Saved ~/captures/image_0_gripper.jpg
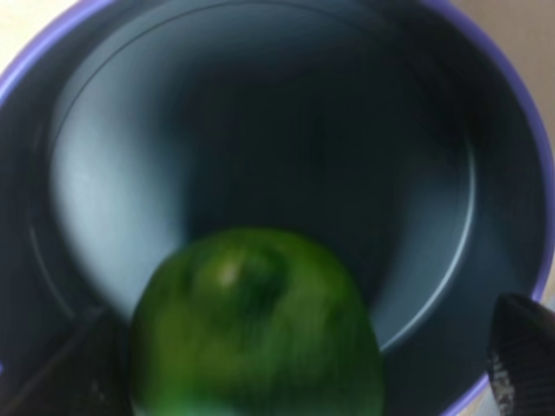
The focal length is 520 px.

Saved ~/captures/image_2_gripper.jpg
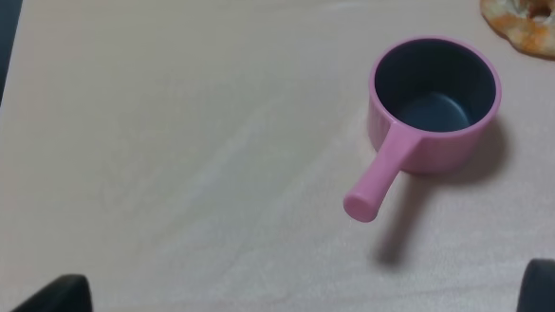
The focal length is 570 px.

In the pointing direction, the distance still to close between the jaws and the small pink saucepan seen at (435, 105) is 0.32 m.
